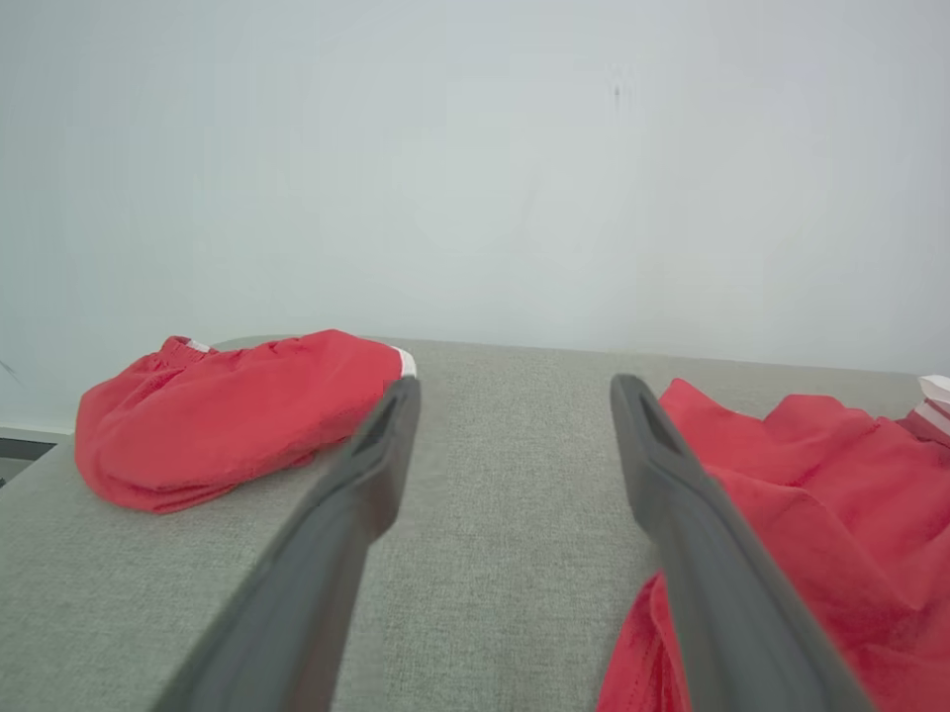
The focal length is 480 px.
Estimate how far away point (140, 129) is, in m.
0.550
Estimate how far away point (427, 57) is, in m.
0.519
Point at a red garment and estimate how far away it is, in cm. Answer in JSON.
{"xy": [213, 416], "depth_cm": 27.2}
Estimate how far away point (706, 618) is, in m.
0.064
